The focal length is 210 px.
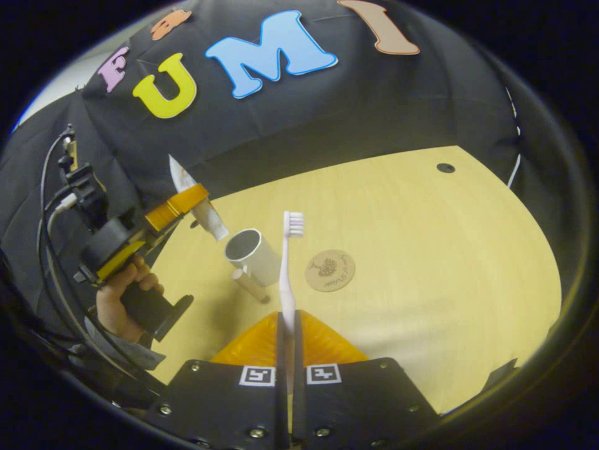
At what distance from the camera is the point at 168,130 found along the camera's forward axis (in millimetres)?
592

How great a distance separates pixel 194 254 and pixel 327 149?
551mm

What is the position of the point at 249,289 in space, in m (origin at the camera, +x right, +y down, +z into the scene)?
(-0.077, 0.113, 0.287)

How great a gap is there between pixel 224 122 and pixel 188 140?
18.2 cm

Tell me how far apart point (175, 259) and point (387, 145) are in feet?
2.606

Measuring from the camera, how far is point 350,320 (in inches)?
10.21

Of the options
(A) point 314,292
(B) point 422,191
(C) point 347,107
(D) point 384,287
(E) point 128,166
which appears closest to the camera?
(D) point 384,287

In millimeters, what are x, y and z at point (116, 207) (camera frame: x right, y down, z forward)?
(-943, -113, 709)

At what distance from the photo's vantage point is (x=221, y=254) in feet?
1.588

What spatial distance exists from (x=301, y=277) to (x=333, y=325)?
0.120 m

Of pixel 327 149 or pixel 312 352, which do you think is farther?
pixel 327 149

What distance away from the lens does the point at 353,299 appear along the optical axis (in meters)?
0.286

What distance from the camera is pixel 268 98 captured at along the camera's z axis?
1.623 feet

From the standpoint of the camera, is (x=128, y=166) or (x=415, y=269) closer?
(x=415, y=269)

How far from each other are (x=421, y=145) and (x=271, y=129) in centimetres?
49.0

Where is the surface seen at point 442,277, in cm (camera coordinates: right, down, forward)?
(23.3, 9.2, 25.3)

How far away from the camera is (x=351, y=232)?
39.8 cm

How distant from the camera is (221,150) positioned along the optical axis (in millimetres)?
658

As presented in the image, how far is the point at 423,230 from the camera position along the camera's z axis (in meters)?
0.334

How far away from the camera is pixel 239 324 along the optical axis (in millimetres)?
308

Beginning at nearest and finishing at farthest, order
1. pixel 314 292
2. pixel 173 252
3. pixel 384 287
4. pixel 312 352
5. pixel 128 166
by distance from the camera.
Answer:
pixel 312 352
pixel 384 287
pixel 314 292
pixel 173 252
pixel 128 166

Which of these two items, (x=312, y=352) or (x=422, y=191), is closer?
(x=312, y=352)

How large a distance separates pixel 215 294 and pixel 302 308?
203 millimetres
